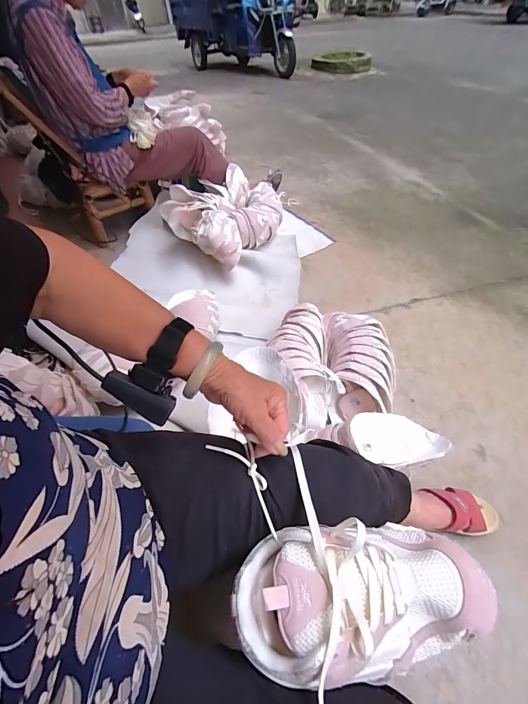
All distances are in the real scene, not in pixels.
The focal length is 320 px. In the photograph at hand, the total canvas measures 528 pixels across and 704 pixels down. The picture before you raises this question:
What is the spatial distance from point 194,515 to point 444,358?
2.928ft

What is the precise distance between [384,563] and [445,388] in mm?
710

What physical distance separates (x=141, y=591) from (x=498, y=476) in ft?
2.620

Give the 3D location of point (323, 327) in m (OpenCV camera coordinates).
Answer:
(0.166, -0.068, 0.906)

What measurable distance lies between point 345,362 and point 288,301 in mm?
393

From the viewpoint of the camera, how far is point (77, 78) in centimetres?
97.5

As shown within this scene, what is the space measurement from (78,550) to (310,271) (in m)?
1.196

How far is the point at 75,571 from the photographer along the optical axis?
212 mm

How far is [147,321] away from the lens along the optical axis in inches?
12.17

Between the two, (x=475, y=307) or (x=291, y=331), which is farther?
(x=475, y=307)

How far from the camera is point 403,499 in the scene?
48.5 cm

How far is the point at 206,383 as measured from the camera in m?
0.322

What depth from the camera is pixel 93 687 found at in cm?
20.0

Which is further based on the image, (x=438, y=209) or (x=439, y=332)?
(x=438, y=209)

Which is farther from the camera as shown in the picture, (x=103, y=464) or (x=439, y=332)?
(x=439, y=332)

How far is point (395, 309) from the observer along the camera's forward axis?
1.116m

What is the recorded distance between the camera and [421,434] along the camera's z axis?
25.74 inches

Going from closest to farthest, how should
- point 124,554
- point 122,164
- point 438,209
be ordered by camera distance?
point 124,554 < point 122,164 < point 438,209

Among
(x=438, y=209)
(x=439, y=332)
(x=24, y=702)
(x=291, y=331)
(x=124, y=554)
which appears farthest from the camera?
(x=438, y=209)

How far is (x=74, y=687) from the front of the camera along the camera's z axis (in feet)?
0.640

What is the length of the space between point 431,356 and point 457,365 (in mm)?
71

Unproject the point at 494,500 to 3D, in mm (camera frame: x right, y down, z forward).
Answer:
(500, 322, 702)

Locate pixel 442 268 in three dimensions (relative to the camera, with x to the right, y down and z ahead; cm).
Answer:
(69.8, -32.8, 126.3)
